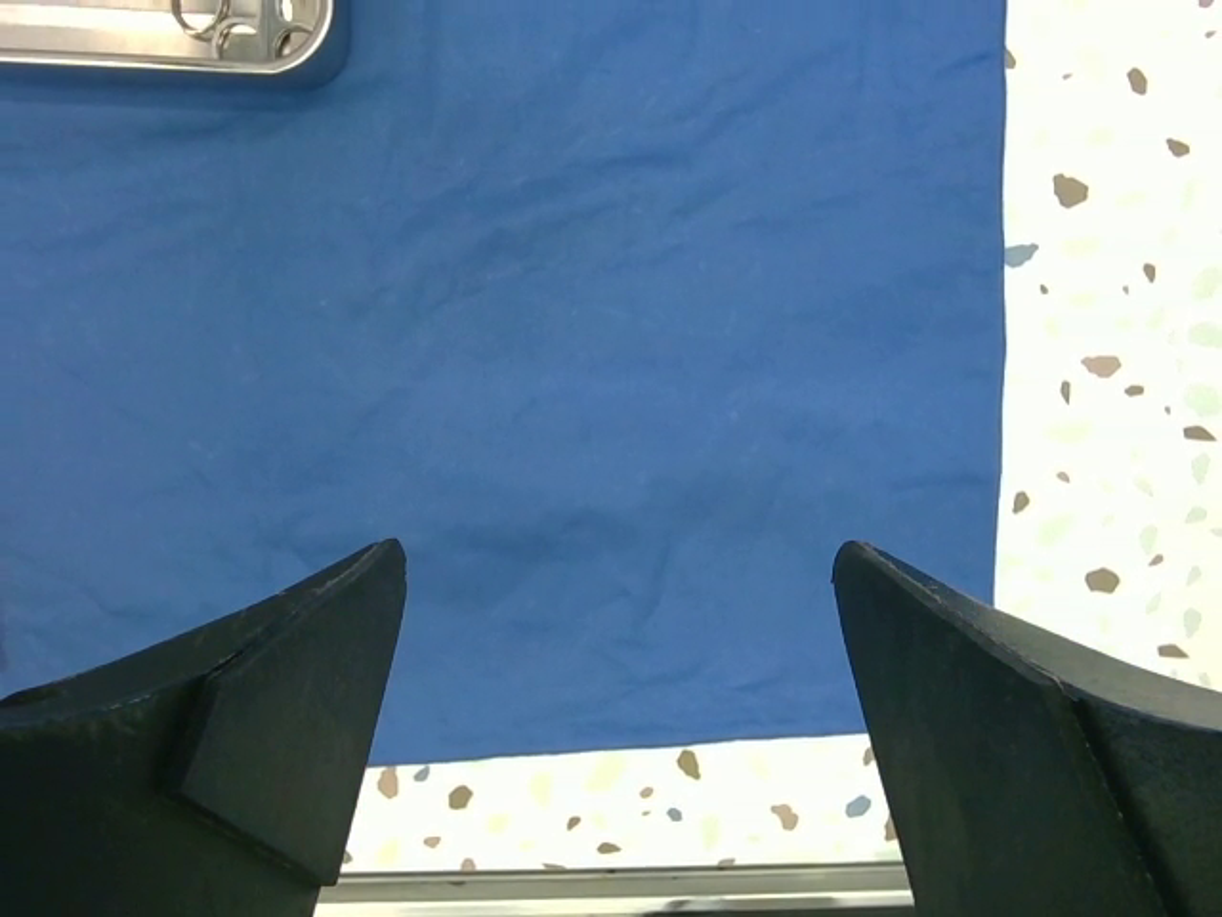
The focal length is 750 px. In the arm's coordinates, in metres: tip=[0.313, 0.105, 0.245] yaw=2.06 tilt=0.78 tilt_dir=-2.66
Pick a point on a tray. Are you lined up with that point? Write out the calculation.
Tray: at (277, 42)
Going straight down, the gripper lands at: (618, 461)
Offset right in the picture ≈ -0.157 m
Offset up in the picture ≈ 0.194 m
Picture right, in the arm's axes = (cos(yaw), sin(yaw)) = (cos(2.06), sin(2.06)) = (-0.470, 0.883)
Picture up, in the arm's axes = (-sin(yaw), cos(yaw)) = (-0.883, -0.470)
Move = offset right × picture right + offset up × picture up = -0.157 × (-0.470, 0.883) + 0.194 × (-0.883, -0.470) = (-0.098, -0.230) m
Goal = tip + move = (0.313, 0.105) + (-0.098, -0.230) = (0.215, -0.125) m
Distance to move = √((-0.098)² + (-0.230)²) = 0.250 m
Lined up (within 0.02 m)? 0.250 ≥ 0.02, so no
